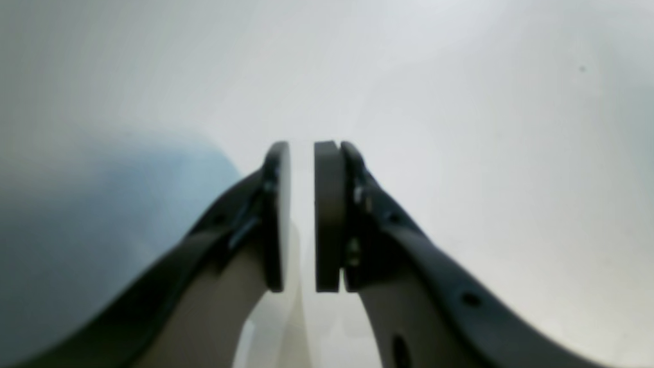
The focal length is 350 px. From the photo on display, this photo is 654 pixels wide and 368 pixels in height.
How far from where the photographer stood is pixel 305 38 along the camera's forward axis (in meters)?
0.188

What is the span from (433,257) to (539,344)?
23mm

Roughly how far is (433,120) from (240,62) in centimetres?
10.4

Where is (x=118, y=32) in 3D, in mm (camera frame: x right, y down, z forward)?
(-107, -78, 173)

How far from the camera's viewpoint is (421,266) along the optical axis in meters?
0.069

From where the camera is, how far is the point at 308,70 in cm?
18.3

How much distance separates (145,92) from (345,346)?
151mm

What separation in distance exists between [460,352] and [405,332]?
21 millimetres

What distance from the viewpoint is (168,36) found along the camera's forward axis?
0.176 metres

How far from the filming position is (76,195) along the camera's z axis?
15.1 cm

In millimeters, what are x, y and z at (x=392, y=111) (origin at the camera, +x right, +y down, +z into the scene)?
(34, -37, 183)

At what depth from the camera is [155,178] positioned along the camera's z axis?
0.157m

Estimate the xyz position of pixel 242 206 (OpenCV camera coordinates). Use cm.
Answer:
(-2.1, 0.6, 8.6)

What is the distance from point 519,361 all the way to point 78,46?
215mm

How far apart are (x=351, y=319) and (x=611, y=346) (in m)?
0.123

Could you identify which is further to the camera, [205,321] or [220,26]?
[220,26]

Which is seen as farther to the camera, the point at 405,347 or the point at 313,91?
the point at 313,91

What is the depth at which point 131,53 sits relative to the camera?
17.1 cm

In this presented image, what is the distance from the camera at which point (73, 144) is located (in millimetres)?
156

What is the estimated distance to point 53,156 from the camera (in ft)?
0.507
